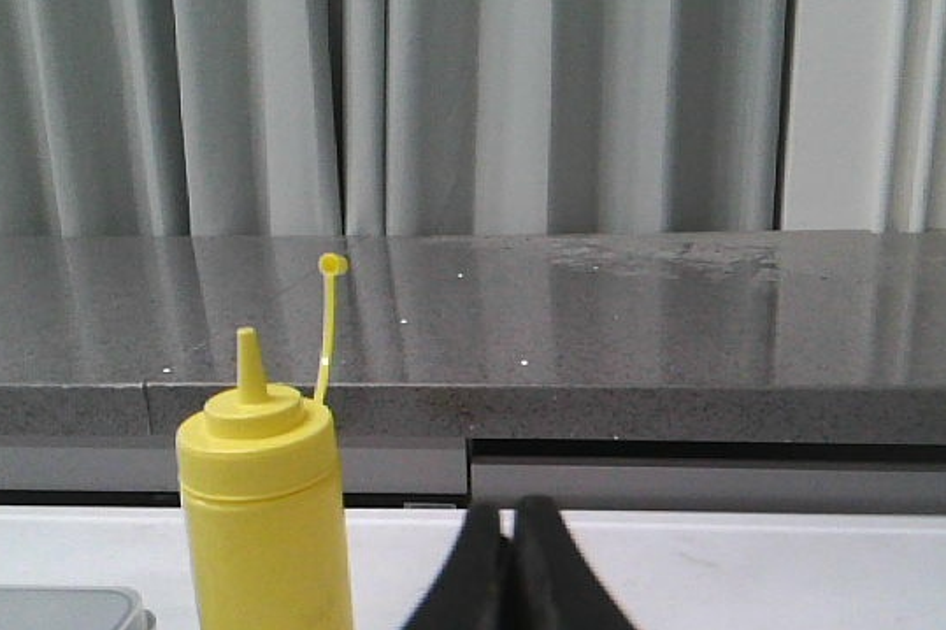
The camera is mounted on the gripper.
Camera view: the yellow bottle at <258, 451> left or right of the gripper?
Looks like left.
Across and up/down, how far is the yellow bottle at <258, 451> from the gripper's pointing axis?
Go 3.9 inches left and 3.4 inches down.
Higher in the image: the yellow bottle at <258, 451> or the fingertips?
In the image, the yellow bottle at <258, 451> appears higher than the fingertips.
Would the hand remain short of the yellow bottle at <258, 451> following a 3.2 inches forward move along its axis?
Yep
